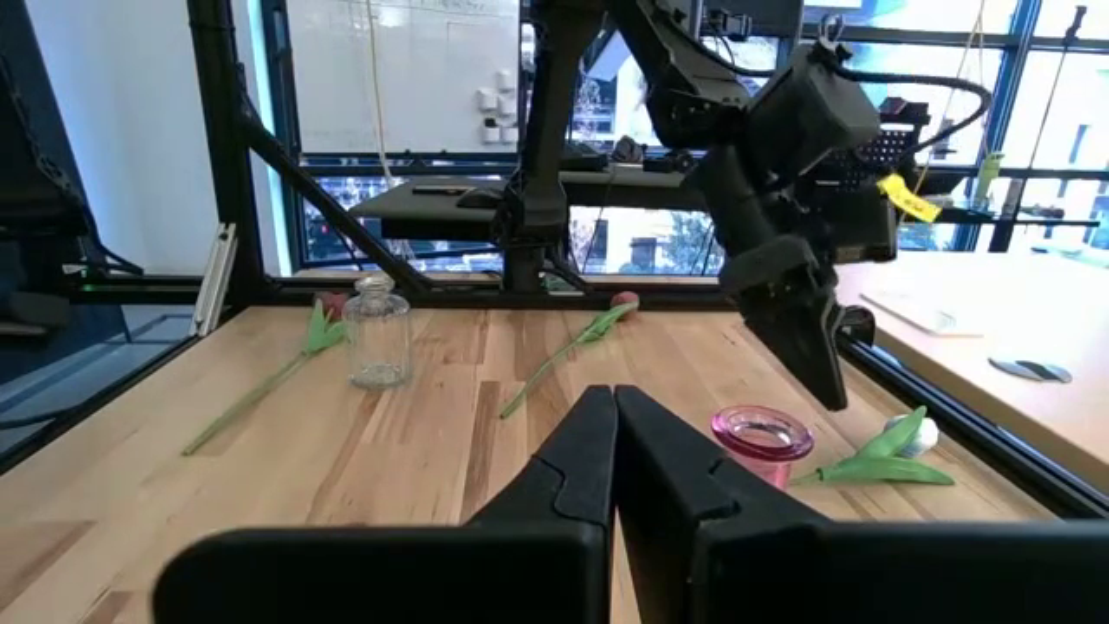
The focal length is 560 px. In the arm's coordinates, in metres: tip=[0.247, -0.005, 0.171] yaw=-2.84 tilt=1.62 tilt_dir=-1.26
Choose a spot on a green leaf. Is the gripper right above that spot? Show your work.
Green leaf: at (884, 448)
Going straight down, the gripper lands: below the image
Offset right in the image ≈ 0.237 m
Offset up in the image ≈ 0.271 m
Image right, in the arm's axes = (cos(yaw), sin(yaw)) = (cos(-2.84), sin(-2.84)) = (-0.955, -0.297)
Image up, in the arm's axes = (-sin(yaw), cos(yaw)) = (0.297, -0.955)
Move = offset right × image right + offset up × image up = 0.237 × (-0.955, -0.297) + 0.271 × (0.297, -0.955) = (-0.146, -0.329) m
New position = tip + move = (0.247, -0.005) + (-0.146, -0.329) = (0.101, -0.334) m
Length of the move = √((-0.146)² + (-0.329)²) = 0.360 m
Lined up (within 0.02 m)? 0.360 ≥ 0.02, so no
